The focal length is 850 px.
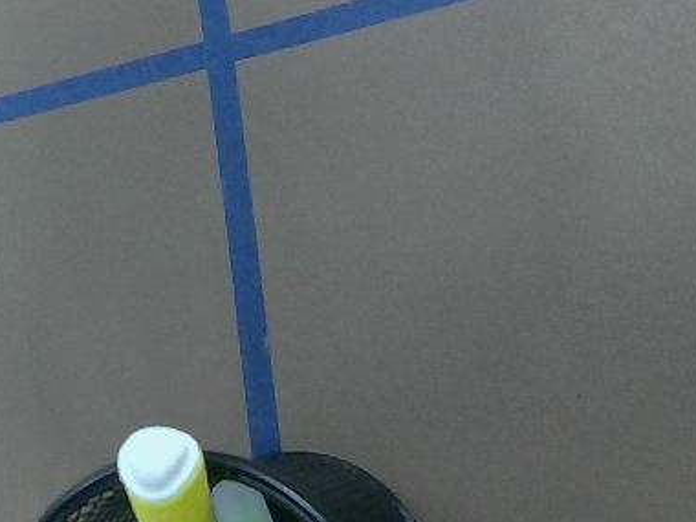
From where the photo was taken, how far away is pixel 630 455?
0.801 ft

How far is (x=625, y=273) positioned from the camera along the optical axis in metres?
0.25

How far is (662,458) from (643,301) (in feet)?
0.14

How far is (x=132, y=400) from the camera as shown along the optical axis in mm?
276

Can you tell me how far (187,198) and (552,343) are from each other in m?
0.13

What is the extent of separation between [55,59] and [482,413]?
0.640 ft

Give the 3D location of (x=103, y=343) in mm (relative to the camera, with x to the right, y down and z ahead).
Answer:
(-84, 28, 281)

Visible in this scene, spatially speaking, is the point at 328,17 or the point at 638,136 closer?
the point at 638,136

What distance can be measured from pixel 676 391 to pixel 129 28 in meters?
0.21

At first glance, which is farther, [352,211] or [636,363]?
[352,211]

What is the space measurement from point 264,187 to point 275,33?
2.08 inches

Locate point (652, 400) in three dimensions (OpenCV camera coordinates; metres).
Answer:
(0.085, 0.039, 0.246)

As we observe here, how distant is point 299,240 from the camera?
0.27 m

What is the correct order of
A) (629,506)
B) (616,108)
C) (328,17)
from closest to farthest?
(629,506) → (616,108) → (328,17)

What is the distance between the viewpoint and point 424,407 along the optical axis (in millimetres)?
257

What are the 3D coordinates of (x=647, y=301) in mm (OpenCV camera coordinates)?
(84, 12, 251)

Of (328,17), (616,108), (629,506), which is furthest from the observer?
(328,17)

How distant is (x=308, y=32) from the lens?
0.938ft

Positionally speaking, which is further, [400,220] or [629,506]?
[400,220]

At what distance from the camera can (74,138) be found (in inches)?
11.70

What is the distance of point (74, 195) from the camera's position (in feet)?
0.96

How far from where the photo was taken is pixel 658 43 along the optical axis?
0.26 m
